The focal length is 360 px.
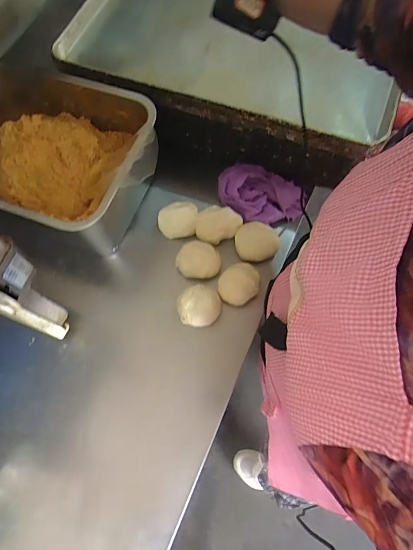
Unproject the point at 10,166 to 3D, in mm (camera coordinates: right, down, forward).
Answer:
(-315, -175, 584)

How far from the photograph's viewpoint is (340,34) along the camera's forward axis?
15.85 inches

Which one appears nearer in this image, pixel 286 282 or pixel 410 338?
pixel 410 338

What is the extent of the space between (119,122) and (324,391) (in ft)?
1.915

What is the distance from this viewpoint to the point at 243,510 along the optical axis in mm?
1196

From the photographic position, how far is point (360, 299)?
269 millimetres

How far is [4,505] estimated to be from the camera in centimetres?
52.5

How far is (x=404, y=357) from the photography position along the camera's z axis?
23.0cm

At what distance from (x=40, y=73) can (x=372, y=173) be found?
23.34 inches

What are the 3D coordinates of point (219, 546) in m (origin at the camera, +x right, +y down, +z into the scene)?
(0.041, 0.871, 1.164)

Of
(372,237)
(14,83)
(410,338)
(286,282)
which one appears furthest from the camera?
(14,83)

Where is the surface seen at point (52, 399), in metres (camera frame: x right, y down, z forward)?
(-0.243, 0.196, 0.570)

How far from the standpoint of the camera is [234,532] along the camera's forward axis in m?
1.175

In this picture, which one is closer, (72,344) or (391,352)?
(391,352)

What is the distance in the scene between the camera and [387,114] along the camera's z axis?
593 millimetres

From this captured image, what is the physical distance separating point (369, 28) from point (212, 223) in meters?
0.351

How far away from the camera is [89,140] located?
64.1 cm

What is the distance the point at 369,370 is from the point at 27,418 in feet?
1.729

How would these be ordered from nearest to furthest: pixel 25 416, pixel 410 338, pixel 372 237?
pixel 410 338 → pixel 372 237 → pixel 25 416

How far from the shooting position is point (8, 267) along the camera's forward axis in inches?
15.59

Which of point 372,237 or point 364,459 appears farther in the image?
point 372,237

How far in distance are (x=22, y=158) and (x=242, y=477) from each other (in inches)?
43.68

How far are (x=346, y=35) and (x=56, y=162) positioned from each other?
0.464m
